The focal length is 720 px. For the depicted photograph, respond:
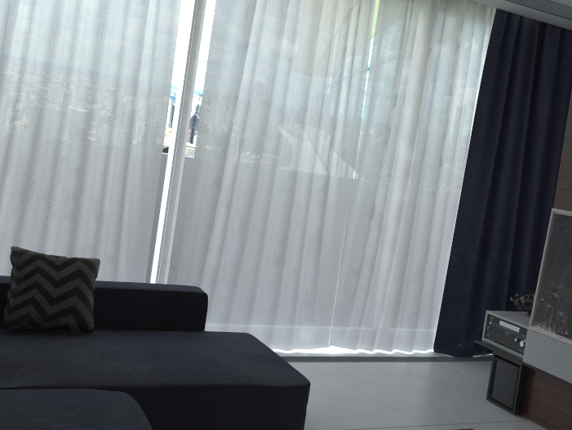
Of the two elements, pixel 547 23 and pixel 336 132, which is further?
pixel 547 23

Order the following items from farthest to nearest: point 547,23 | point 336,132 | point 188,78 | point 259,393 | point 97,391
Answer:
point 547,23, point 336,132, point 188,78, point 259,393, point 97,391

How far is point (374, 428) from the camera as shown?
364 centimetres

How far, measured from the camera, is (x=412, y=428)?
12.1 feet

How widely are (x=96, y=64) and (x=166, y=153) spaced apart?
69cm

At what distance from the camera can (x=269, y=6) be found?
448 cm

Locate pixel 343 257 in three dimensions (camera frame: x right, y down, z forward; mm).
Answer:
(394, 289, 4890)

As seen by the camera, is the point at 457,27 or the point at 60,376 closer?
the point at 60,376

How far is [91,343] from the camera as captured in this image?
10.7 feet

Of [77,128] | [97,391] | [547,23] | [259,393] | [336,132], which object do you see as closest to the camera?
[97,391]

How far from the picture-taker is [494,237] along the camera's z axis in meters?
5.36

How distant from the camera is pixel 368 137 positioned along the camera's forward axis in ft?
15.9

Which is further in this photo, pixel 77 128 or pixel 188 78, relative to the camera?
pixel 188 78

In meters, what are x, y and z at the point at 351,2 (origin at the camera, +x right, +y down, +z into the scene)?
(0.42, -1.38, 4.61)

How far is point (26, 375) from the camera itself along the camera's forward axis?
2.85 m

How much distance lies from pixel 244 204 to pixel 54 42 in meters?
1.45

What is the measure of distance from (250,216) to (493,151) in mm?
1932

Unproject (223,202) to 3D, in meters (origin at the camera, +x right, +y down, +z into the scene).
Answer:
(-0.39, -0.08, 4.52)

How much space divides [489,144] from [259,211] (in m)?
1.85

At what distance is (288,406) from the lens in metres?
3.21

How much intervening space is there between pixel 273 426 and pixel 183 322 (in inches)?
35.2

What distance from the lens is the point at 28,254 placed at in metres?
3.49

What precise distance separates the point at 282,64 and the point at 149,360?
2.16 m
